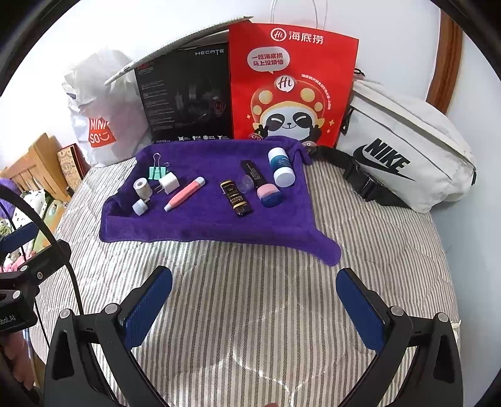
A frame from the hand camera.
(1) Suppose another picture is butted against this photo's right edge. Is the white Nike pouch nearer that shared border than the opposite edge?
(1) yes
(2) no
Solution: (1) yes
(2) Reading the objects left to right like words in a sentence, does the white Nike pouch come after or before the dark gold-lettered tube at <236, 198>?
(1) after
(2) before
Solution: (1) after
